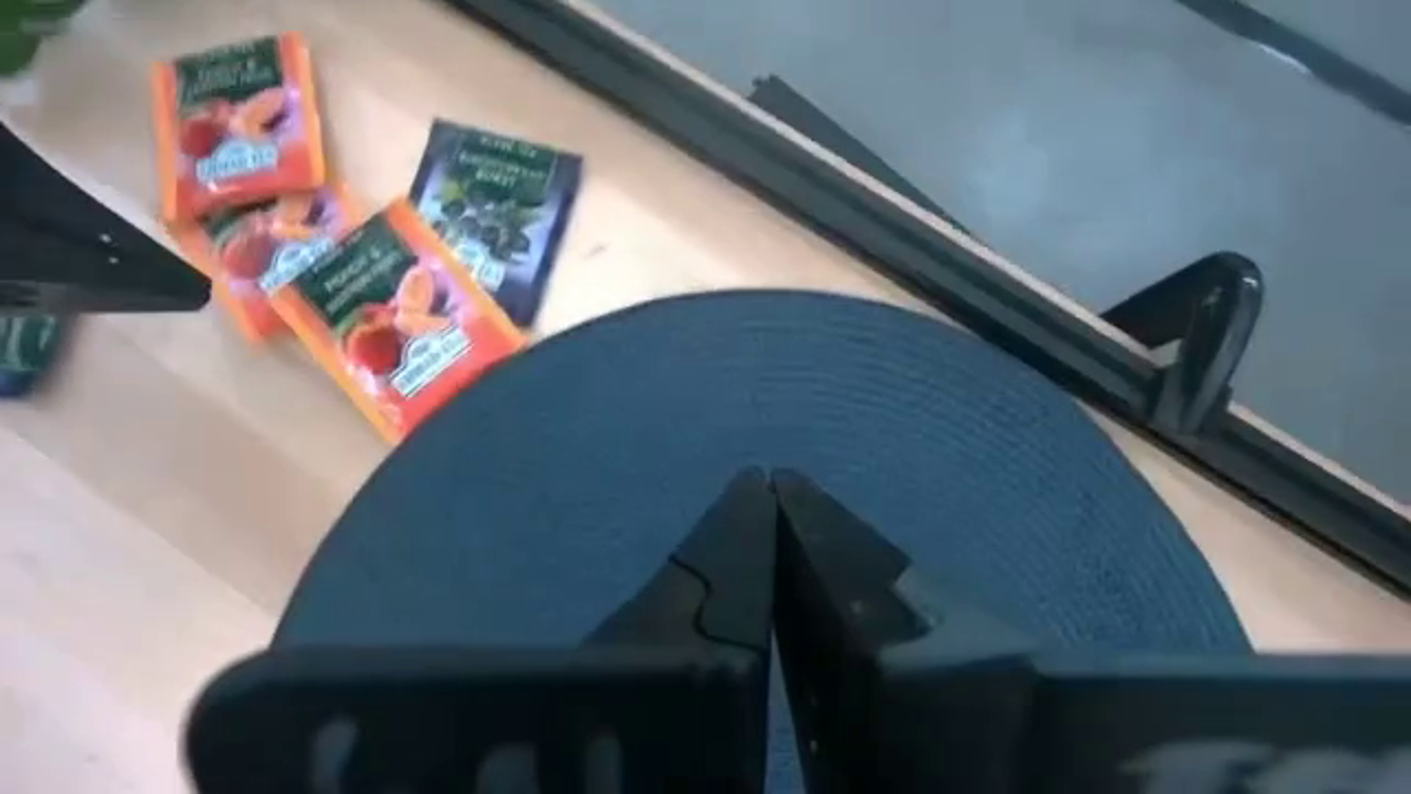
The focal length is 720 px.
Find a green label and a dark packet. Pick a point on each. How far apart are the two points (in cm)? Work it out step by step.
Green label: at (228, 73), depth ≈ 29.5 cm
Dark packet: at (497, 184), depth ≈ 29.2 cm
Offset across the image ≈ 12.3 cm
Depth offset = 29.5 - 29.2 = 0.3 cm
Distance = √(offset across the image² + depth offset²) = √(12.3² + 0.3²) = 12.3 cm
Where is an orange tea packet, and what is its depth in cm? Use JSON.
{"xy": [252, 243], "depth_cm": 28.1}
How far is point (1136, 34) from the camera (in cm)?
132.0
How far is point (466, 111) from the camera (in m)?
0.302
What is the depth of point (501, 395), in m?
0.276
